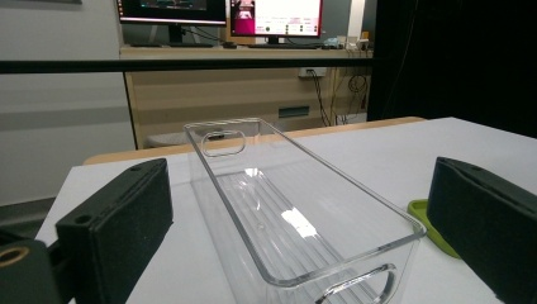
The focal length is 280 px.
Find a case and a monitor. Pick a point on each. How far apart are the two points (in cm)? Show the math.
Case: at (315, 242), depth ≈ 25.0 cm
Monitor: at (272, 19), depth ≈ 174.9 cm
Difference in the image plane ≈ 92.7 cm
Depth difference = 174.9 − 25.0 = 149.9 cm
Total distance = √(difference in the image plane² + depth difference²) = √(92.7² + 149.9²) = 176.2 cm
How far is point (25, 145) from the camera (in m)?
1.180
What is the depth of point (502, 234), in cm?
6.7
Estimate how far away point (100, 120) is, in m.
1.266
